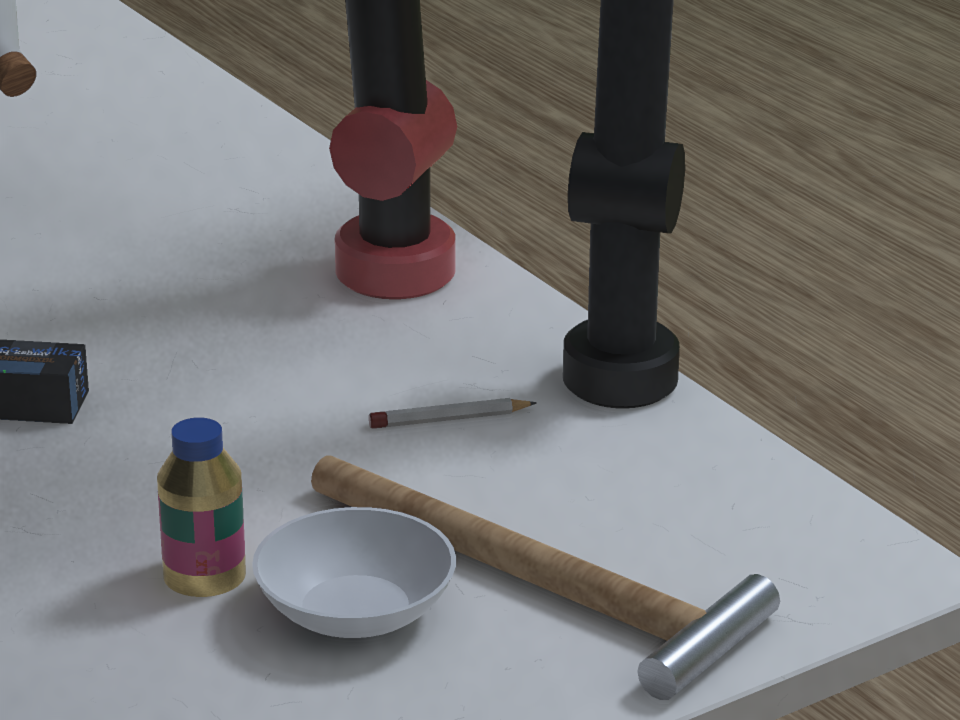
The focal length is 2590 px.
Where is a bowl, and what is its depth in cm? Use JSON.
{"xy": [354, 570], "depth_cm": 157.8}
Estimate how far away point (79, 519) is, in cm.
163.9
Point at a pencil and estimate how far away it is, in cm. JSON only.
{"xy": [446, 412], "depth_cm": 174.5}
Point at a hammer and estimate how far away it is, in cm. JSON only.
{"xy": [575, 578], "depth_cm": 154.3}
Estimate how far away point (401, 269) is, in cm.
189.3
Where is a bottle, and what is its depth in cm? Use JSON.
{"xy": [201, 512], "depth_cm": 153.4}
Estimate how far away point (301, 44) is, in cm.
418.3
